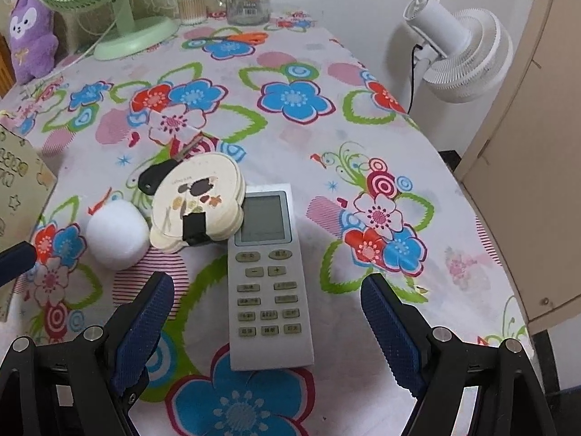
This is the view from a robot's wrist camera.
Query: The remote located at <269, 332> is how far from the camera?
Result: Approximately 13.4 cm.
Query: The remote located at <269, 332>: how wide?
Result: Approximately 4.3 cm.
